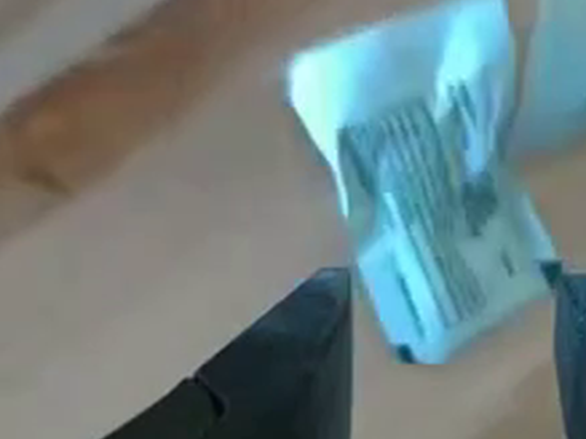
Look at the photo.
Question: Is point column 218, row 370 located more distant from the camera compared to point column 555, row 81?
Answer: No

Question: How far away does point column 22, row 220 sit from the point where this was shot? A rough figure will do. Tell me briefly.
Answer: 13 centimeters from the camera.

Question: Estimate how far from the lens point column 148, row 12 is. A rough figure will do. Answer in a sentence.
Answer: It's about 12 centimeters away.

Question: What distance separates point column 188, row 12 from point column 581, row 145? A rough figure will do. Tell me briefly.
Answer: Around 7 centimeters.

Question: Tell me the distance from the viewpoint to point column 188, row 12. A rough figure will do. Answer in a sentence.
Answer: Point column 188, row 12 sits about 12 centimeters away.

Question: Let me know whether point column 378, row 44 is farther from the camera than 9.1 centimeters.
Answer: Yes

